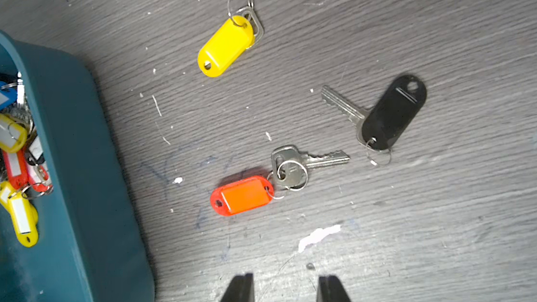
To decrease the distance from the yellow-tag key at <238, 34>, which vertical direction in the image should the gripper take? Up
Please state whether the yellow-tagged key at <17, 204> is down or up from the yellow-tag key at <238, 34> in the image frame. Down
Toward the yellow-tagged key at <17, 204>, how far does the black-tagged key at <390, 116> need to go in each camera direction: left/right, up/down, forward/back? Measure in cm. A rough figure will do. 30 cm left, 8 cm down, 8 cm forward
Against the yellow-tag key at <238, 34>, is the yellow-tagged key at <17, 204> positioned right or left in this shot? Left
